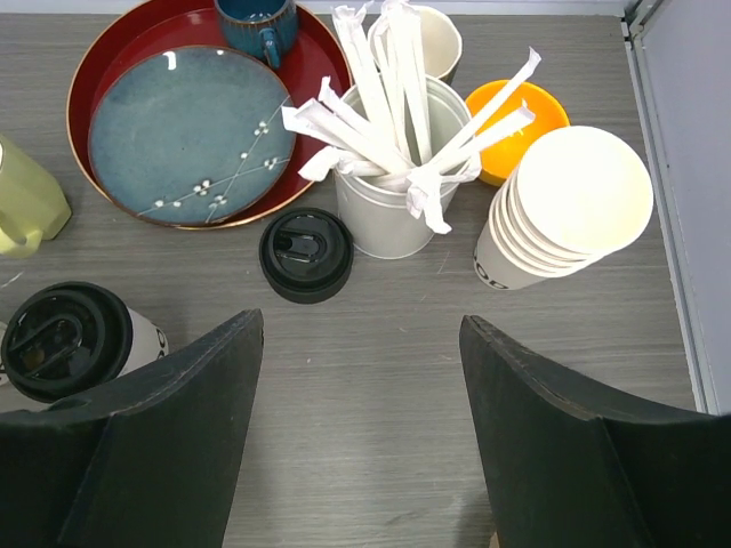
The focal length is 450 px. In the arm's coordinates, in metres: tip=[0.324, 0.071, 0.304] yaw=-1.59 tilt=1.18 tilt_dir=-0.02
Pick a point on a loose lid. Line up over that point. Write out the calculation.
Loose lid: at (306, 255)
Spot straight below the gripper: (364, 384)
Gap right in the picture ≈ -0.053 m
Gap up in the picture ≈ 0.111 m
Picture right, in the arm's axes = (cos(yaw), sin(yaw)) = (cos(-1.59), sin(-1.59)) = (-0.019, -1.000)
Picture up, in the arm's axes = (-sin(yaw), cos(yaw)) = (1.000, -0.019)
Move = gap right * picture right + gap up * picture up = -0.053 * (-0.019, -1.000) + 0.111 * (1.000, -0.019) = (0.112, 0.051) m
New position = tip + move = (0.324, 0.071) + (0.112, 0.051) = (0.436, 0.122) m
Length of the move = sqrt(0.112^2 + 0.051^2) = 0.123 m
Lined up before moving (within 0.02 m)? 0.123 >= 0.02, so no
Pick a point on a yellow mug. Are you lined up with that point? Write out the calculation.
Yellow mug: at (29, 200)
Spot straight below the gripper: (364, 384)
Gap right in the picture ≈ -0.296 m
Gap up in the picture ≈ 0.149 m
Picture right, in the arm's axes = (cos(yaw), sin(yaw)) = (cos(-1.59), sin(-1.59)) = (-0.019, -1.000)
Picture up, in the arm's axes = (-sin(yaw), cos(yaw)) = (1.000, -0.019)
Move = gap right * picture right + gap up * picture up = -0.296 * (-0.019, -1.000) + 0.149 * (1.000, -0.019) = (0.155, 0.293) m
New position = tip + move = (0.324, 0.071) + (0.155, 0.293) = (0.479, 0.364) m
Length of the move = sqrt(0.155^2 + 0.293^2) = 0.331 m
Lined up (within 0.02 m)? 0.331 >= 0.02, so no
